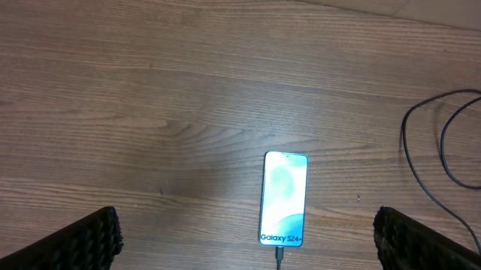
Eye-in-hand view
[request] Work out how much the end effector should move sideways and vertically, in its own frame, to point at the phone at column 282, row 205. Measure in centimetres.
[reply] right 7.1 cm, then down 21.8 cm
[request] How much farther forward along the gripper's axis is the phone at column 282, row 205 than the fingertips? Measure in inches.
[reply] approx. 9.9 in
